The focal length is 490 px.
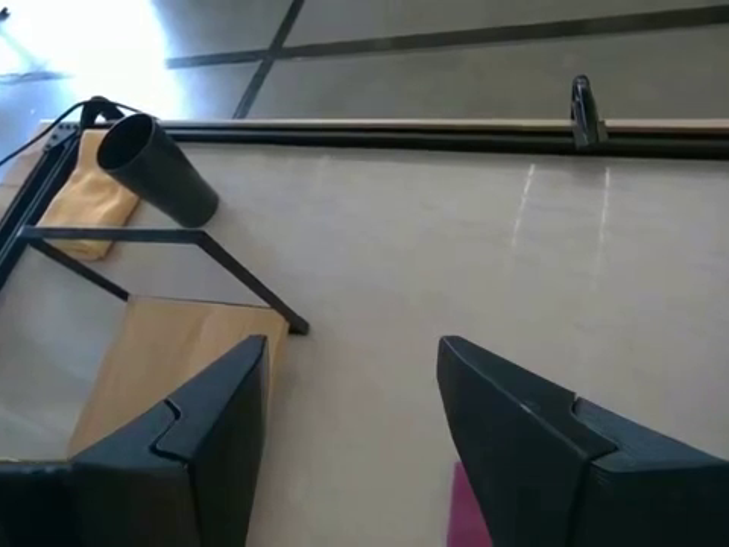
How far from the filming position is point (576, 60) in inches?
65.65

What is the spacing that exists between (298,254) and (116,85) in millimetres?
2658

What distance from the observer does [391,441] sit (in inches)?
15.86

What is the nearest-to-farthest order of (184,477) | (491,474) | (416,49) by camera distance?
(184,477), (491,474), (416,49)

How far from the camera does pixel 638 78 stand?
1.559 metres

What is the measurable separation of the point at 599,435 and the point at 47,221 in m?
0.744

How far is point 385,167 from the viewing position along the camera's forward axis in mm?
532

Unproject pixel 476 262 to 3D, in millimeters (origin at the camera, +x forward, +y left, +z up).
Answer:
(452, -98, 10)

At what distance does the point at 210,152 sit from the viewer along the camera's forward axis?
64.1cm

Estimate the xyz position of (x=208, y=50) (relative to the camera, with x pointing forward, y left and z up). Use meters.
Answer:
(2.450, 0.794, 1.134)

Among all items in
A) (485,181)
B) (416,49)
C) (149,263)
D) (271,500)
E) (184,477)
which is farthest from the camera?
(416,49)

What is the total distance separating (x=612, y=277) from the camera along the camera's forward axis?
1.341 feet

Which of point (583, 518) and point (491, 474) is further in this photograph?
point (491, 474)

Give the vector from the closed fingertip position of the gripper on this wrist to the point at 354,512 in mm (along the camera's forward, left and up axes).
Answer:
(276, 9, -168)

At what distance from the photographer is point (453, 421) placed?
100 mm

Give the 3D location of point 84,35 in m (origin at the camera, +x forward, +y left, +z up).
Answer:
(3.036, 1.817, 1.545)

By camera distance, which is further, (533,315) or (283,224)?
(283,224)

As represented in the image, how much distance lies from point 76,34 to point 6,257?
3.180 m

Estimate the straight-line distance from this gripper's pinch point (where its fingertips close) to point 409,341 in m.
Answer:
0.332

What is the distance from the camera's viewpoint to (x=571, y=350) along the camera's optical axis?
393 millimetres

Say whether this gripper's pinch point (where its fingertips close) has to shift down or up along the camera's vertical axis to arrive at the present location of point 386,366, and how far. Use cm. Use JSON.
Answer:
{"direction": "down", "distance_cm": 6.2}

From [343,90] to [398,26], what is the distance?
369 mm

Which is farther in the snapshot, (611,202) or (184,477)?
(611,202)

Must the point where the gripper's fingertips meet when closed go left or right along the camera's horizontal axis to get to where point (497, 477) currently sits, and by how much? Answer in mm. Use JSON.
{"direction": "right", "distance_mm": 21}

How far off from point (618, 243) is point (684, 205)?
58 millimetres

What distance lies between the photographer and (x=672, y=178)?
1.411 ft

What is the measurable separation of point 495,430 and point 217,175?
59.2cm
